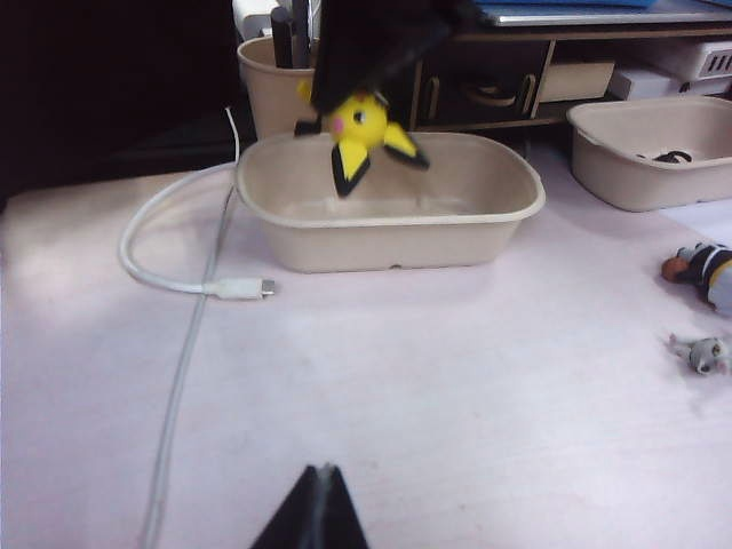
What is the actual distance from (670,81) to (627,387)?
332mm

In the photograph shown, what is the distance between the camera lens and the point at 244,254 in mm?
325

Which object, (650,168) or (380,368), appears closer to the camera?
(380,368)

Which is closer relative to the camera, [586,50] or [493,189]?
[493,189]

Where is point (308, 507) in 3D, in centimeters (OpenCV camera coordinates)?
(-1.1, 3.8, 8.5)

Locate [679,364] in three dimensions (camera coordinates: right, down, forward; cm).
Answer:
(16.1, 4.7, 27.7)

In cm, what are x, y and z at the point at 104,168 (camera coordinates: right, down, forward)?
(-19.7, -7.8, 37.9)

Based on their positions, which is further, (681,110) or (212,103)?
(681,110)

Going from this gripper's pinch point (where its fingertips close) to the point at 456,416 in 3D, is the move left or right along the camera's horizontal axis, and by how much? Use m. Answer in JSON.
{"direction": "right", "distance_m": 0.047}

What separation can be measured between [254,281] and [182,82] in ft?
0.470

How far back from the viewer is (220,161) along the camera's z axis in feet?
1.349

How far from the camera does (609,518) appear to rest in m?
0.209

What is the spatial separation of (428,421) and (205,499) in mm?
99

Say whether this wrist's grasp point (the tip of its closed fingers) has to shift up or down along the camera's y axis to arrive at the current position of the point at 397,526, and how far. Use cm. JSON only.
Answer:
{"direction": "down", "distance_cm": 5.9}

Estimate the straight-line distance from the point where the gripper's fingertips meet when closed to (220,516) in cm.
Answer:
12.8

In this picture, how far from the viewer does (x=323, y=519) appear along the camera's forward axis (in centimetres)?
8.5

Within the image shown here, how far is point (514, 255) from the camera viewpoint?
0.343m

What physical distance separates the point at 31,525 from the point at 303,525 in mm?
169

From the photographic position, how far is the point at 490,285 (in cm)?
31.7

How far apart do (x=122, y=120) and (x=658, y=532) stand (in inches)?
13.47

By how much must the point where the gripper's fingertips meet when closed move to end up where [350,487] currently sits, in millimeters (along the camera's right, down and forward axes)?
(-1, 48, 117)

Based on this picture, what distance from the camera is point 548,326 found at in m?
0.293

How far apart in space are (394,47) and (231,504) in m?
0.205

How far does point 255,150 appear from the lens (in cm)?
33.2

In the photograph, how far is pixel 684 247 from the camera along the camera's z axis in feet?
1.188

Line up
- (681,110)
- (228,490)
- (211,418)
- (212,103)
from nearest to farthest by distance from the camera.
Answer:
(228,490) < (211,418) < (212,103) < (681,110)

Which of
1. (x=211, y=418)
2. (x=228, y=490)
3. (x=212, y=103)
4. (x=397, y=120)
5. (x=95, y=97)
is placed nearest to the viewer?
(x=228, y=490)
